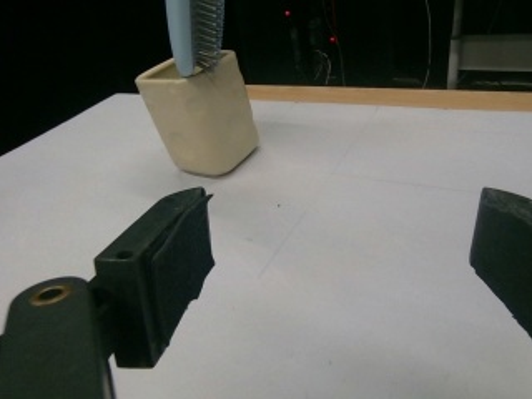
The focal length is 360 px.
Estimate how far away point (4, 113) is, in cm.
104.5
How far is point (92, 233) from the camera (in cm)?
34.3
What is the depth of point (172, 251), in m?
0.076
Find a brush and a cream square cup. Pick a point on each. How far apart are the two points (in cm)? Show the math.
Brush: at (198, 49), depth ≈ 29.8 cm
Cream square cup: at (198, 105), depth ≈ 32.9 cm
Difference in the image plane ≈ 4.0 cm
Depth difference = 32.9 - 29.8 = 3.1 cm
Total distance = sqrt(difference in the image plane^2 + depth difference^2) = sqrt(4.0^2 + 3.1^2) = 5.1 cm
